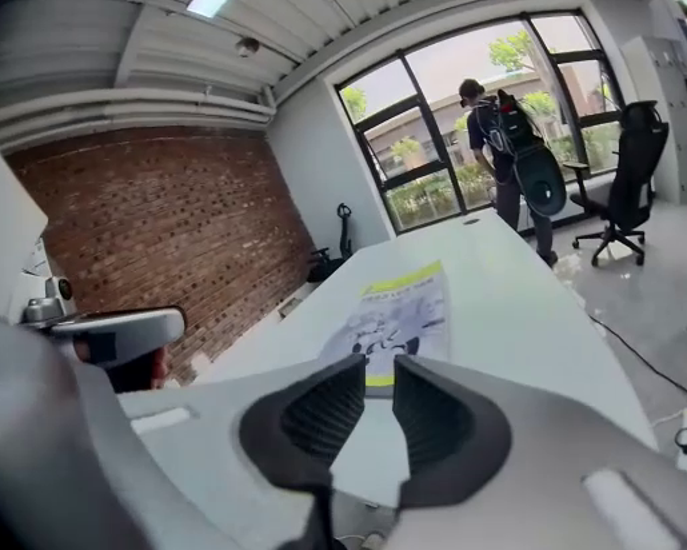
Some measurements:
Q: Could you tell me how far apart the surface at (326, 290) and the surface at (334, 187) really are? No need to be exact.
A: 216 cm
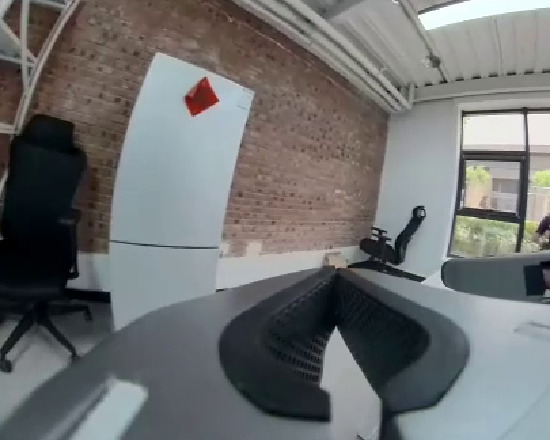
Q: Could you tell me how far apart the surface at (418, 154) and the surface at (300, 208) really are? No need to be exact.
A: 196 cm
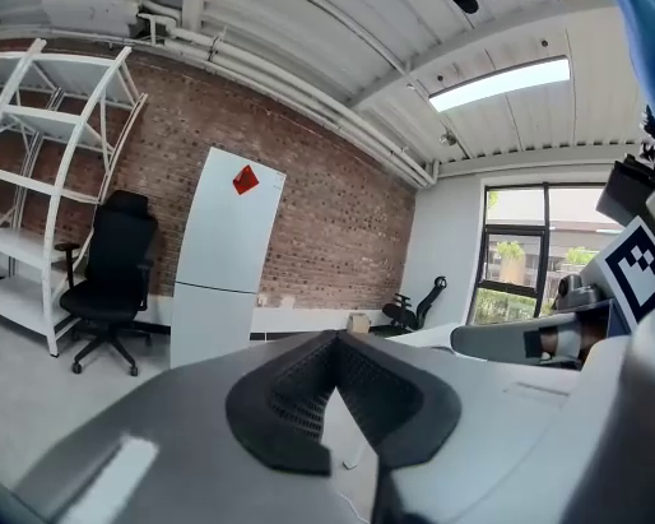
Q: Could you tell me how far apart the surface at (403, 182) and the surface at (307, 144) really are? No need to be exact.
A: 180 cm
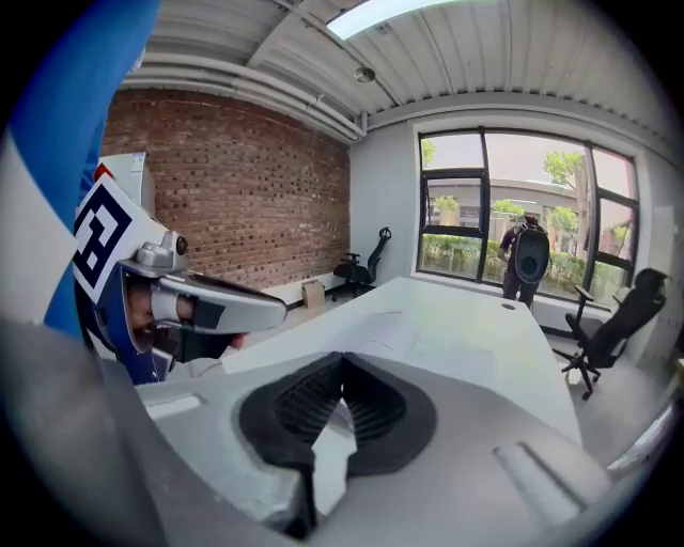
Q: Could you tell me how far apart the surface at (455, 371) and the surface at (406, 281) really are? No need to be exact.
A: 55 cm
